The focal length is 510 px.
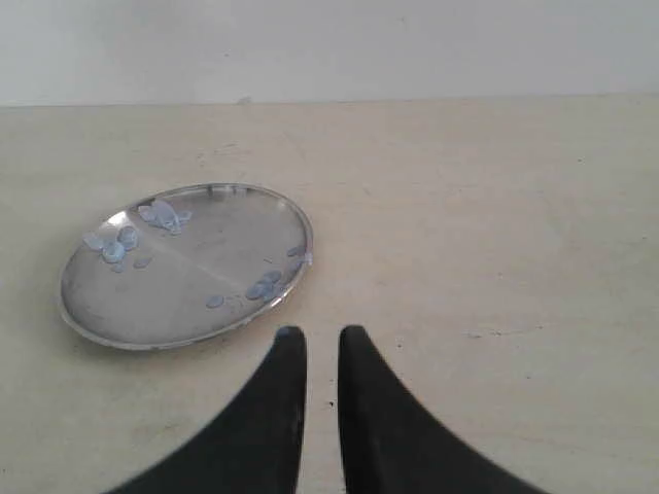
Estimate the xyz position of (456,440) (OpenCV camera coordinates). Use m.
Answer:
(0.017, 0.028, 0.066)

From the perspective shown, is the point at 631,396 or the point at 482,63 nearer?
the point at 631,396

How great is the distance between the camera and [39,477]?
268 millimetres

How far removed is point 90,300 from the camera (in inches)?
14.76

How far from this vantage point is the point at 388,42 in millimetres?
617

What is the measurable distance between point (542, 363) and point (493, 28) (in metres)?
0.43

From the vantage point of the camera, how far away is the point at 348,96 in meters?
0.67

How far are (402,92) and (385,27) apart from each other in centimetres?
8.4

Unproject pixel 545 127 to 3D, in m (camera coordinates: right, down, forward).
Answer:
(0.239, -0.107, 0.561)

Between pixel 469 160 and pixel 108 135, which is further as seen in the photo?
pixel 108 135

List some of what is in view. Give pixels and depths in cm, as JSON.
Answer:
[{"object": "plate", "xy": [184, 261], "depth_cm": 40.9}]

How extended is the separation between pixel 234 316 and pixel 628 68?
1.785ft

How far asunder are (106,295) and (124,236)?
73 mm

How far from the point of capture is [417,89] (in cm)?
64.9

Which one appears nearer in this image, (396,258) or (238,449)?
(238,449)

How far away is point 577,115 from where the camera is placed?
22.81 inches

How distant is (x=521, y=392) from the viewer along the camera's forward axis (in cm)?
28.7

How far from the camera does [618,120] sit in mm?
559
